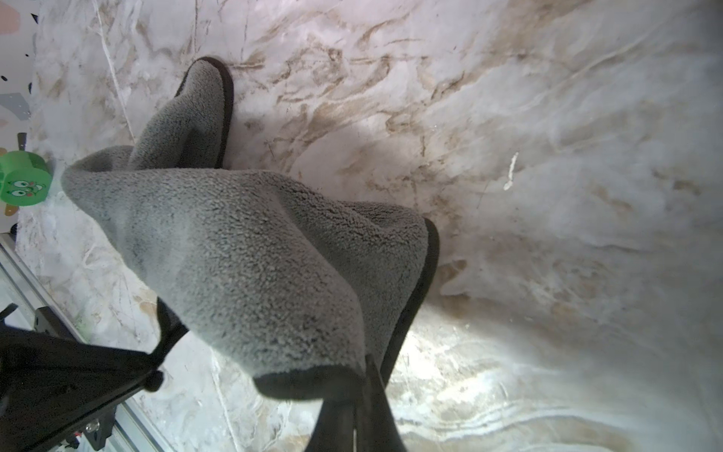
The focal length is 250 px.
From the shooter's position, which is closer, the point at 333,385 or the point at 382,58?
the point at 333,385

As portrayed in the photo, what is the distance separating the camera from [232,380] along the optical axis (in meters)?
0.206

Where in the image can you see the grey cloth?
(254, 254)

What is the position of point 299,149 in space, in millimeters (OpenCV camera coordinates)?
(-40, -48, 176)

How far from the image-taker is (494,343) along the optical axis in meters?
0.129

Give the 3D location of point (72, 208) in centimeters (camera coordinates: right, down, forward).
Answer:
(-35.6, -1.8, 31.7)

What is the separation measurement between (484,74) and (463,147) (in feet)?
0.116

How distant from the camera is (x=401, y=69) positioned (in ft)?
0.479

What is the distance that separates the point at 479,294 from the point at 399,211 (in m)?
0.058

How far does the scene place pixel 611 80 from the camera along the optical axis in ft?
0.358

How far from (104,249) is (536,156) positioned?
41.1 centimetres

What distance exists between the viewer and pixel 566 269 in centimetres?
11.6

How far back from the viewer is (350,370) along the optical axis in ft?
0.238

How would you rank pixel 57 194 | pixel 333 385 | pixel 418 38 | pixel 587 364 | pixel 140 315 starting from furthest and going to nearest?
pixel 57 194
pixel 140 315
pixel 418 38
pixel 587 364
pixel 333 385

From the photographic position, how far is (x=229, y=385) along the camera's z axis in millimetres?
208

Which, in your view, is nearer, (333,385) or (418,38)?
(333,385)

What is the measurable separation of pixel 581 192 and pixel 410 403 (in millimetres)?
135

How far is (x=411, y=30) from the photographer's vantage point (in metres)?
0.143
